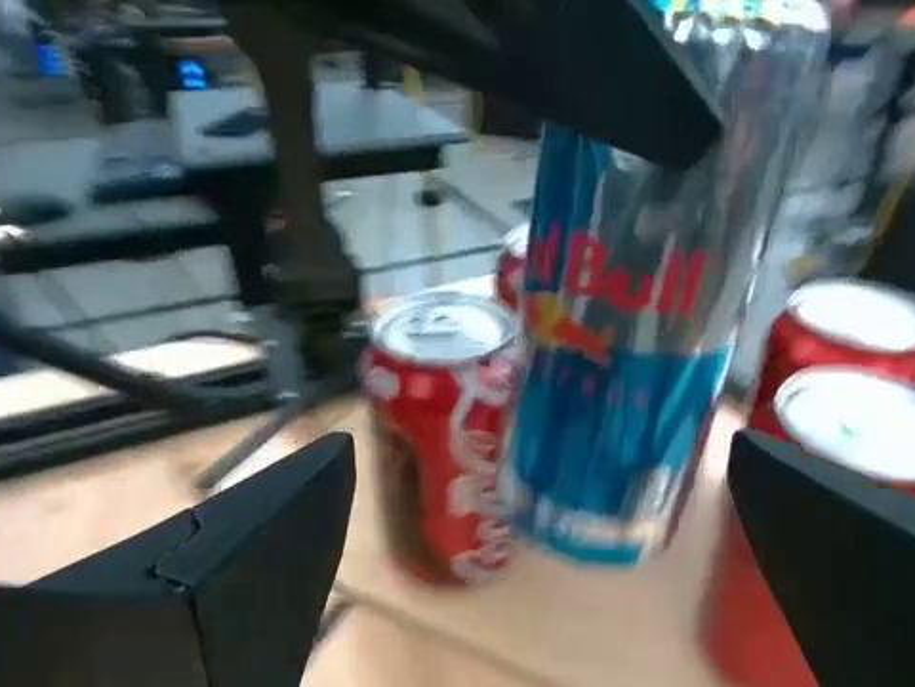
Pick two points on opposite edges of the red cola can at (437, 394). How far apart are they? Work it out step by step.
Actual size ≈ 12.9 cm
Edge pixels: (432, 582), (440, 292)
Size in the image = sqrt((440 - 432)^2 + (582 - 292)^2) = 290 px
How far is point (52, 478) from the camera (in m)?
0.545
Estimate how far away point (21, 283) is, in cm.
92.3
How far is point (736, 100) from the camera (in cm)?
11.0
